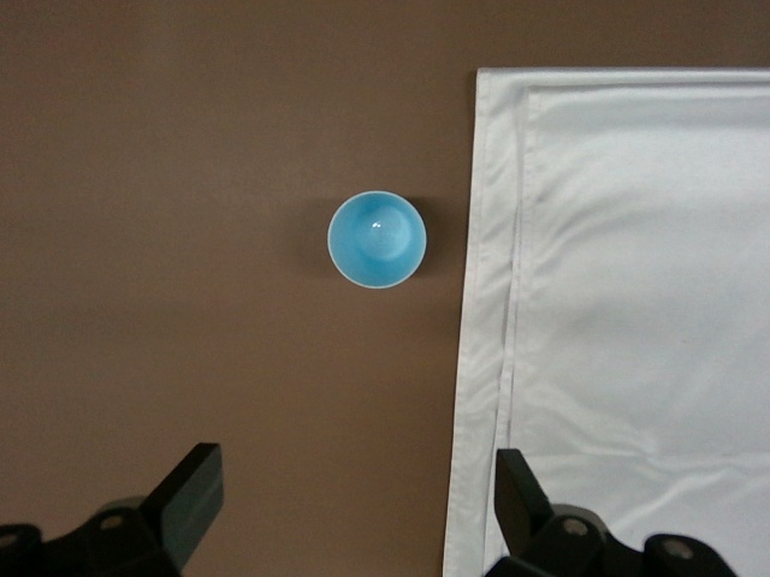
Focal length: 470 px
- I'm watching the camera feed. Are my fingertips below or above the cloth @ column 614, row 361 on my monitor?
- In the image, the fingertips are below the cloth @ column 614, row 361.
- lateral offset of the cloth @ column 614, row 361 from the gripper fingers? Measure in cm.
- Estimate: 23.0 centimeters right.
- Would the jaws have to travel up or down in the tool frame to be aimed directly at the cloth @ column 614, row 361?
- Move down.
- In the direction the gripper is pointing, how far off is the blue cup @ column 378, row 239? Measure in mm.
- 288 millimeters more.
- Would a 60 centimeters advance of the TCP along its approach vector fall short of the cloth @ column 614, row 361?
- no
